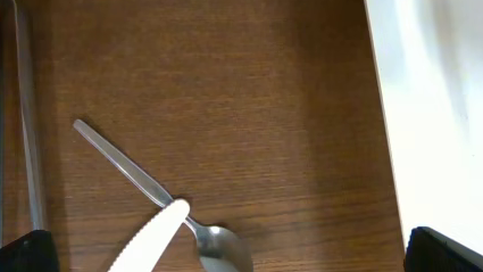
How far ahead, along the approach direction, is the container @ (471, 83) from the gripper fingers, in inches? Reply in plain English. The along-axis distance from the fingertips to the container @ (471, 83) works out to 5.9 inches.
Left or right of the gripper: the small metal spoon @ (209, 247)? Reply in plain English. Measured against the claw, the small metal spoon @ (209, 247) lies left.
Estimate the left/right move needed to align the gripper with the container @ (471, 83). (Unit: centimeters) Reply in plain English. The left/right gap between the gripper fingers and the container @ (471, 83) measures 15.1 centimeters to the right.
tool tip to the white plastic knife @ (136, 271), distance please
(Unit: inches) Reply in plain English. The white plastic knife @ (136, 271) sits 5.8 inches from the gripper's fingertips.
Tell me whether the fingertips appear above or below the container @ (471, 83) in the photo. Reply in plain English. In the photo, the fingertips are below the container @ (471, 83).
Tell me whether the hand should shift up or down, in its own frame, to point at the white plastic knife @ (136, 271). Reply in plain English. For pointing at the white plastic knife @ (136, 271), the required vertical shift in the end effector's frame is down.
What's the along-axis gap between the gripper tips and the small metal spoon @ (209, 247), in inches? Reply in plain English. The small metal spoon @ (209, 247) lies ahead of the gripper tips, along the gripper axis, by 3.7 inches.
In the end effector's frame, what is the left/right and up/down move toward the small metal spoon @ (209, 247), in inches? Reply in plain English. The sideways and vertical offset from the gripper's axis to the small metal spoon @ (209, 247) is 0.5 inches to the left and 3.7 inches down.
